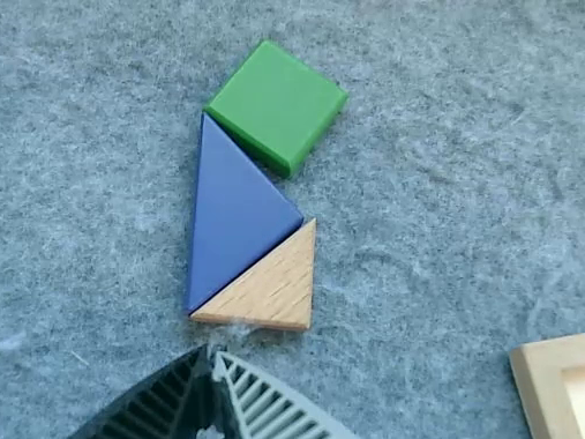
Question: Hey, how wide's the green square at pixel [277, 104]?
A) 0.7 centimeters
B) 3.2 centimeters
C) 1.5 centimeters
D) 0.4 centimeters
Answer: B

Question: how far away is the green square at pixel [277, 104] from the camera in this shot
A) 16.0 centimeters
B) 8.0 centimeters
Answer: A

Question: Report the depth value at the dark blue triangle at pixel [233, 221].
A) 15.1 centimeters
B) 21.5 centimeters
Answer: A

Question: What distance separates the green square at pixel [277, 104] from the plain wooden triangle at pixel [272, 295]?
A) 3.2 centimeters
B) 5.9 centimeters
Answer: B

